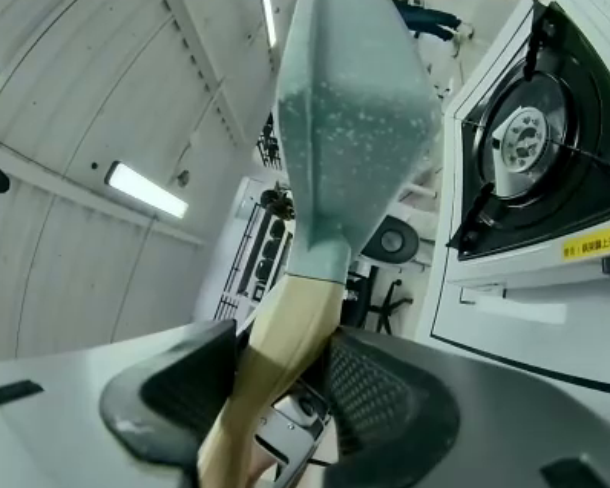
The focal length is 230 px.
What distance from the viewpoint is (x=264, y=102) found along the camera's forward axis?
4145mm

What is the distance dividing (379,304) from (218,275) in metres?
2.877

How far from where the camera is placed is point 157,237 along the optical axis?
2636 millimetres

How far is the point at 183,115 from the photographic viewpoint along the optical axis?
2280 mm

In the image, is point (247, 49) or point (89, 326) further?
point (247, 49)

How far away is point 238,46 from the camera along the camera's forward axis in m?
2.674

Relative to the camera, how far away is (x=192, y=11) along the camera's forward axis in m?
1.410

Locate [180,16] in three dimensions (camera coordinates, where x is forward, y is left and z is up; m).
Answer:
(1.419, 1.169, 2.177)

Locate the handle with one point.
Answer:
(278, 344)

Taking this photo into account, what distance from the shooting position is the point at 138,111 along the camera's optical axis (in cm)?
164.3

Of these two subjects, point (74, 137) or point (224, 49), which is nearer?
point (74, 137)

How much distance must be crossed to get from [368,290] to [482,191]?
2052mm

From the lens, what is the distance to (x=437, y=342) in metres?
0.368

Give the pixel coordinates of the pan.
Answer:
(350, 120)

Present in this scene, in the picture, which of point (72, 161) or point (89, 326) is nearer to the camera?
point (72, 161)

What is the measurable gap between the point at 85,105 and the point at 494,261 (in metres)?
2.296

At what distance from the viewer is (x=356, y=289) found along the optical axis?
227.8 centimetres

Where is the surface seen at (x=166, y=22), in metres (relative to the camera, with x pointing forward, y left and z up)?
(1.391, 1.290, 2.092)

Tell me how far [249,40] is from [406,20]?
2.477 m
